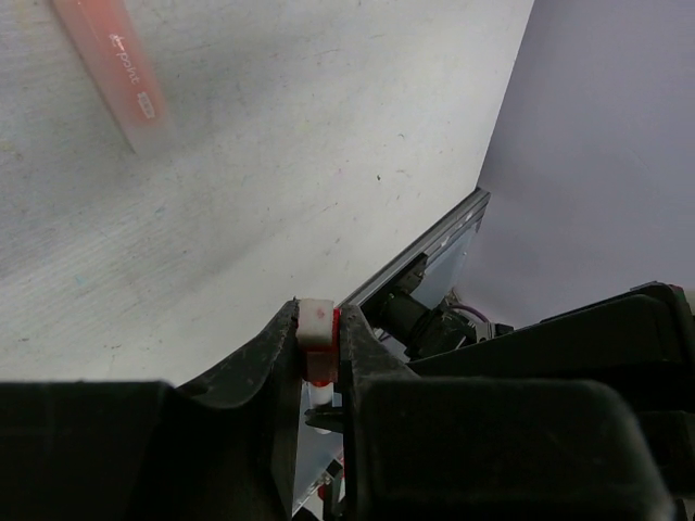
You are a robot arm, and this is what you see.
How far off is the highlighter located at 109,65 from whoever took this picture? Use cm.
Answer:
About 17.3 cm.
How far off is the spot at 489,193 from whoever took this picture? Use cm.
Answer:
About 73.4 cm.
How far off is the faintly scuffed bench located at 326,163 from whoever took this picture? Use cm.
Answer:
About 34.2 cm.
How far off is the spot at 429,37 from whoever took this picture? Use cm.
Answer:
About 36.0 cm.
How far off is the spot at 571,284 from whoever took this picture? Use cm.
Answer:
About 72.3 cm.
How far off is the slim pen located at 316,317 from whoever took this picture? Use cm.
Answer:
About 12.7 cm.
